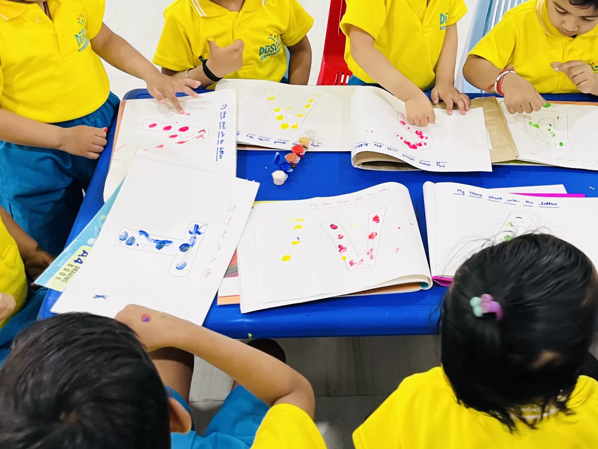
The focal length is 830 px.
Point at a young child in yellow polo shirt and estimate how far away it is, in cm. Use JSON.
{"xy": [32, 47], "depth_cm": 134.7}
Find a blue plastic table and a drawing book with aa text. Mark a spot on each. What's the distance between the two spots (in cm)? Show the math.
Blue plastic table: pixel (427, 299), depth ~ 115.1 cm
Drawing book with aa text: pixel (331, 248), depth ~ 118.4 cm
Gap in the image plane ~ 15.0 cm
Depth gap = 118.4 - 115.1 = 3.3 cm
Straight-line distance = sqrt(gap in the image plane**2 + depth gap**2) = sqrt(15.0**2 + 3.3**2) = 15.4 cm
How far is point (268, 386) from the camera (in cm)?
111.8
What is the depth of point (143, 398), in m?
0.830
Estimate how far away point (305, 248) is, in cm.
118.3
